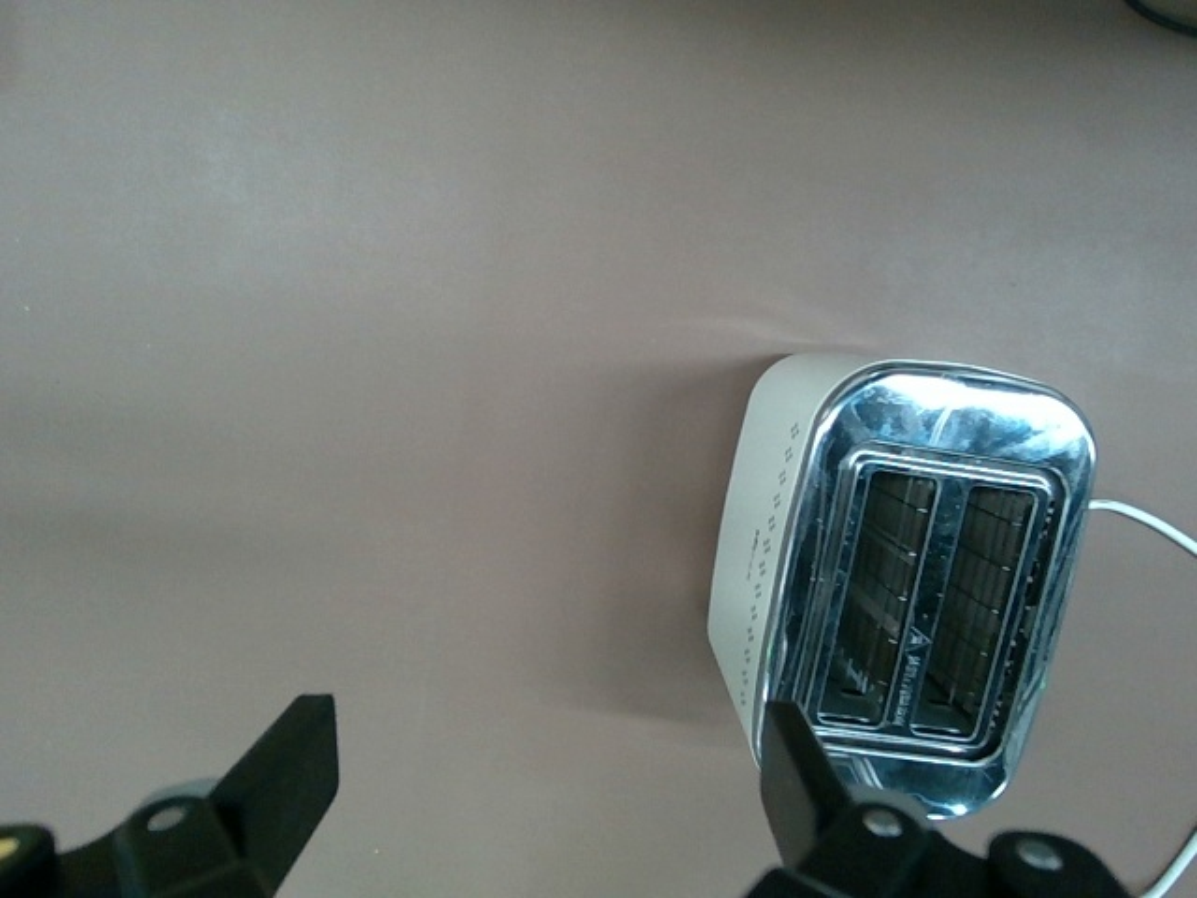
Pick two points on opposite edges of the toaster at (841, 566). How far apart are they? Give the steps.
True size ≈ 21.5 cm
Edges: (718, 539), (1061, 615)
Size in pixels = √((1061 - 718)² + (615 - 539)²) = 351 px
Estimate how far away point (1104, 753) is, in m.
0.594
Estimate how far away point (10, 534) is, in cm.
54.1
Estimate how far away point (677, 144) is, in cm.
51.0
